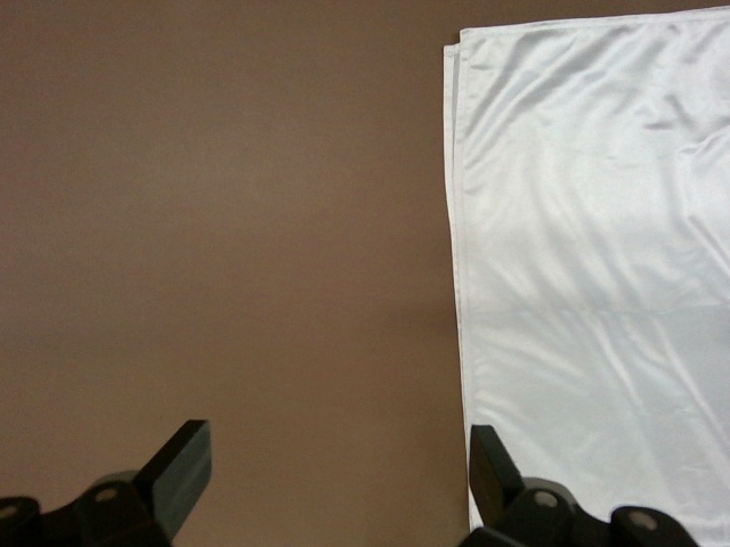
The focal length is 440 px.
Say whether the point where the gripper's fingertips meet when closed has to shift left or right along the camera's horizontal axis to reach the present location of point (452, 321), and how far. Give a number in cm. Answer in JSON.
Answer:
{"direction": "right", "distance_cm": 11.8}

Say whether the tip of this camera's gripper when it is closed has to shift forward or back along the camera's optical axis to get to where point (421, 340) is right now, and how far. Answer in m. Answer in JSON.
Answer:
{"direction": "forward", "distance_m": 0.412}

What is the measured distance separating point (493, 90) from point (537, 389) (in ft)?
1.25

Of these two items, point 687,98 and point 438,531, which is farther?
point 438,531

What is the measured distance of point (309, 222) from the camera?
0.56 m

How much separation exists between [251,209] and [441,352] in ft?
1.00

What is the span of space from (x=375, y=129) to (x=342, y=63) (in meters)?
0.09

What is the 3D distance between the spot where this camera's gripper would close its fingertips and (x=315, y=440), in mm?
474

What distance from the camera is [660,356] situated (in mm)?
566

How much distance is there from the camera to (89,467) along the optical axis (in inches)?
24.64

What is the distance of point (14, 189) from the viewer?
56.0 centimetres

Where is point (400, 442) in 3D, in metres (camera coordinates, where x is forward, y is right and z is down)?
(0.603, 0.044, 0.225)

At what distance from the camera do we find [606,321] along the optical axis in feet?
1.84

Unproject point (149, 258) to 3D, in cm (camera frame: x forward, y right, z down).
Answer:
(56.9, -28.3, -2.6)

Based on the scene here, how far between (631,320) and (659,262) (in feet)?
0.26

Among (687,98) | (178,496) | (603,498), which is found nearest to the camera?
(178,496)

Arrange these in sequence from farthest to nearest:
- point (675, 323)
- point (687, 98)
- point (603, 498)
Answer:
point (603, 498) → point (675, 323) → point (687, 98)

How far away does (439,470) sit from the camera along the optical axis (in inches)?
23.94

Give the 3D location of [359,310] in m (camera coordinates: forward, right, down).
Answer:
(0.572, -0.011, 0.042)

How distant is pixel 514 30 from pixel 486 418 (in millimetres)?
482

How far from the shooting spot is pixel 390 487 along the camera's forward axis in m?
0.61

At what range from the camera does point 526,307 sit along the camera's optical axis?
56.1cm

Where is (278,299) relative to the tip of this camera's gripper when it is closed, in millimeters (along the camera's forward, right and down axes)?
(409, -106, -35)

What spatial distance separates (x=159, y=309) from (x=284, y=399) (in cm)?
20.5

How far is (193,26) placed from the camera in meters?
0.52

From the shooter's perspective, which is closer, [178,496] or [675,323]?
[178,496]

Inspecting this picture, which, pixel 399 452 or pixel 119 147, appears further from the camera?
pixel 399 452
